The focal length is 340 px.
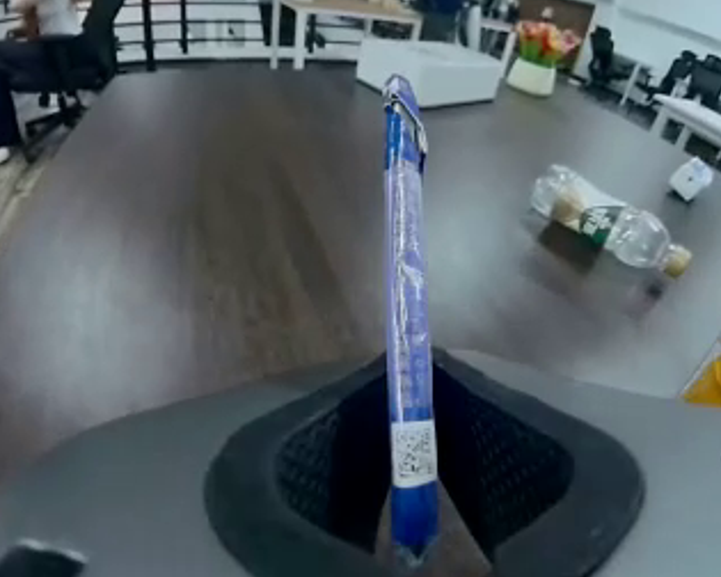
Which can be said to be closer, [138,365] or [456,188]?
[138,365]

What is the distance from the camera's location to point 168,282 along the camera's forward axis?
9.94 inches

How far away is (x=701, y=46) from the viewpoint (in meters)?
2.624

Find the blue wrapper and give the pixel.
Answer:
(403, 280)

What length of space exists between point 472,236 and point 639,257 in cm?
17.3

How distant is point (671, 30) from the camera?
9.387 ft

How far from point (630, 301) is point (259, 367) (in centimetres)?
31.3

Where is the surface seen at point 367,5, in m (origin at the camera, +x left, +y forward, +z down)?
(0.005, 2.013, -2.062)

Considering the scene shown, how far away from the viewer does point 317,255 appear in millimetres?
288

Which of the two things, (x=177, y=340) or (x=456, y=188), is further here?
(x=456, y=188)

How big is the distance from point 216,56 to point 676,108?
3822mm

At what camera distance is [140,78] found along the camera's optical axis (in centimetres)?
54.0

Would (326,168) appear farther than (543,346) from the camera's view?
Yes

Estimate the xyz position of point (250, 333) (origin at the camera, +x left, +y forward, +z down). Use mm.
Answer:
(72, 234, 31)

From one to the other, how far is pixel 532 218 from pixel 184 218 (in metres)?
0.355

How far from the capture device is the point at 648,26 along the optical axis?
122.28 inches

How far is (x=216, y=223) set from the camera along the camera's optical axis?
0.987 ft

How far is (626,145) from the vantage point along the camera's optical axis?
57.5cm
